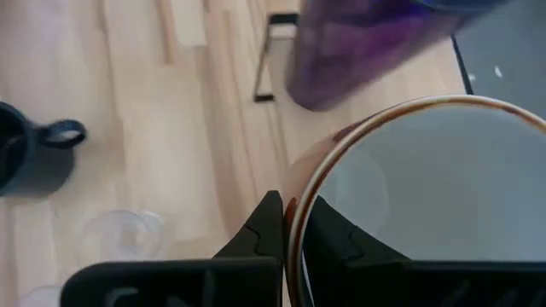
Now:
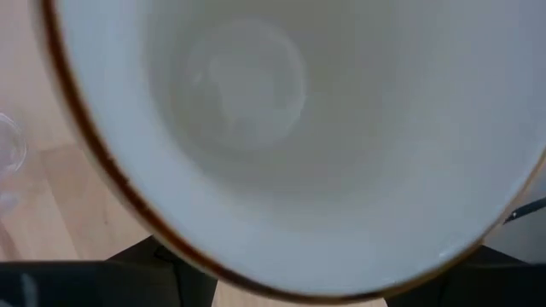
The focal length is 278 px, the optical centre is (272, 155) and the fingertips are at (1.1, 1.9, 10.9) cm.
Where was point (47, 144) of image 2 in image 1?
[183, 237]
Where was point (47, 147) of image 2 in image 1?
[183, 239]
